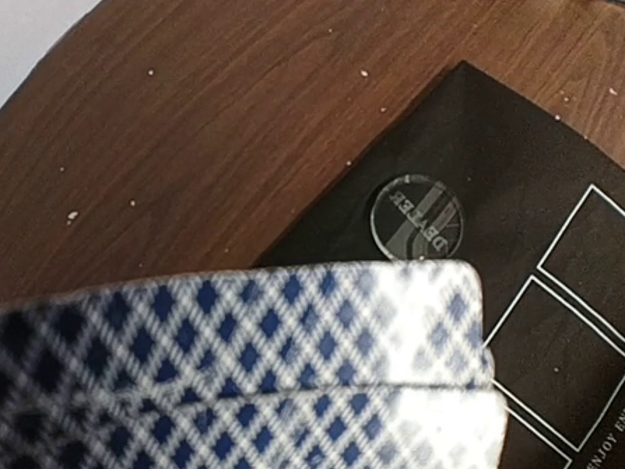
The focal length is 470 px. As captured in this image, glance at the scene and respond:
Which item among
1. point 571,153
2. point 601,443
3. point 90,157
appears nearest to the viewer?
point 601,443

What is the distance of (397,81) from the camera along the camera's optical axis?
34.1cm

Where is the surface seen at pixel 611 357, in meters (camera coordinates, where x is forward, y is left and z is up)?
(0.258, -0.197, -0.074)

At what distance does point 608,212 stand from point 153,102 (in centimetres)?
35.2

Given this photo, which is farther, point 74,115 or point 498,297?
point 74,115

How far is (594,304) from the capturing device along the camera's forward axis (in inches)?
10.59

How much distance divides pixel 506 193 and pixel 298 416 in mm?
288

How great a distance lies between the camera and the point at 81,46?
1.301ft

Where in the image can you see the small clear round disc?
(417,217)

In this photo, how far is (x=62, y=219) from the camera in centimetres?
33.7

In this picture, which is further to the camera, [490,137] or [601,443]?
[490,137]

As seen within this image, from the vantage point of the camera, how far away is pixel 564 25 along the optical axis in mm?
348

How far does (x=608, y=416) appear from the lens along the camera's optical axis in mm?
247

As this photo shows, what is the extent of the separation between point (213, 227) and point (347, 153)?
0.106 meters

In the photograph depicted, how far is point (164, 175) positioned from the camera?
33.7 centimetres

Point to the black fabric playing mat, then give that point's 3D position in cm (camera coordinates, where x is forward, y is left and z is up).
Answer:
[511,164], at (30.0, -13.5, 5.0)

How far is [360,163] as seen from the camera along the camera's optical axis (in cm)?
31.3

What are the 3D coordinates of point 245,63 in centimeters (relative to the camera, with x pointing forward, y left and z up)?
(36.2, 5.2, 13.9)

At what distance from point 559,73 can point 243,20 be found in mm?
266
